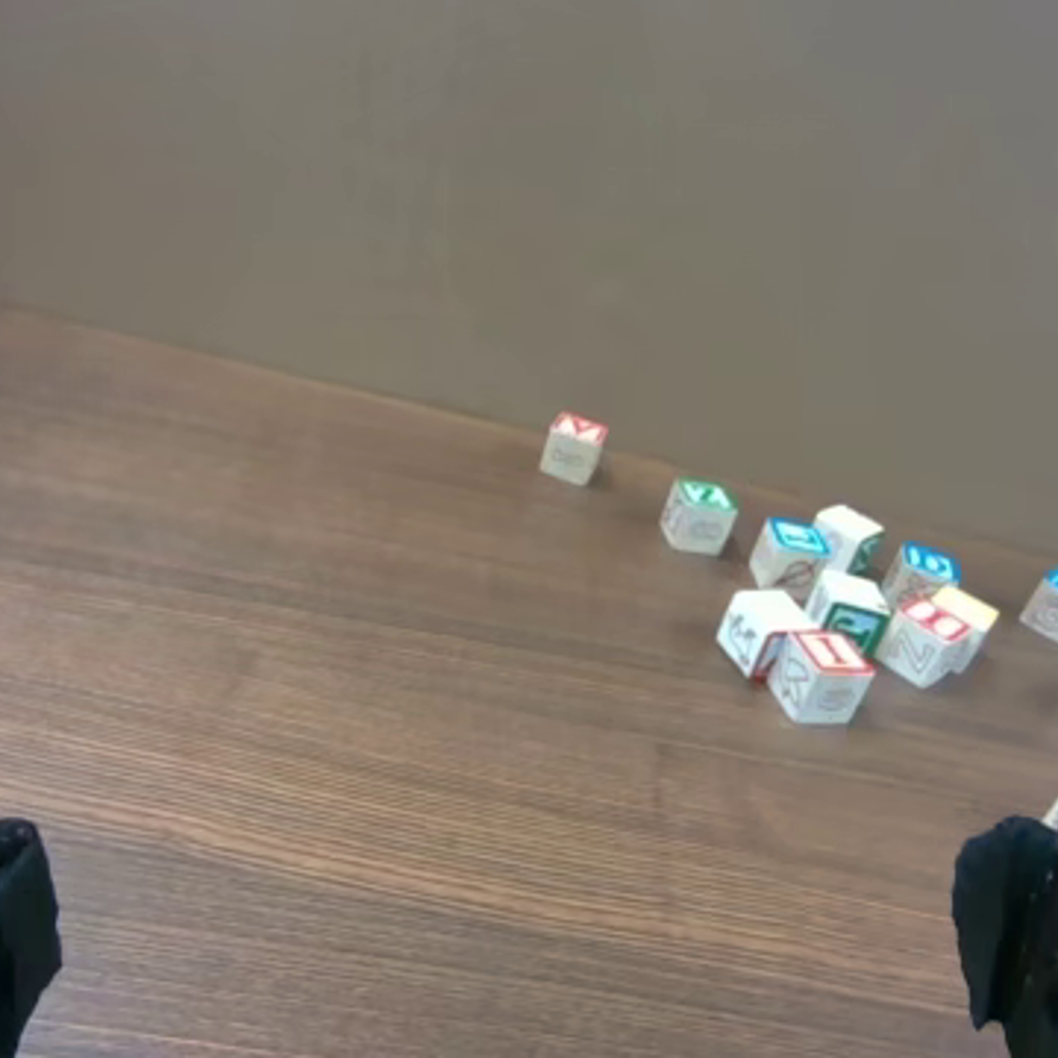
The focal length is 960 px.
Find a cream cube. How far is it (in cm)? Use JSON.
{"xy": [765, 615], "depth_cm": 44.2}
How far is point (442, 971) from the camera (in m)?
0.28
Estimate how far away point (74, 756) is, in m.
0.31
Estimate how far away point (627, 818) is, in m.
0.35
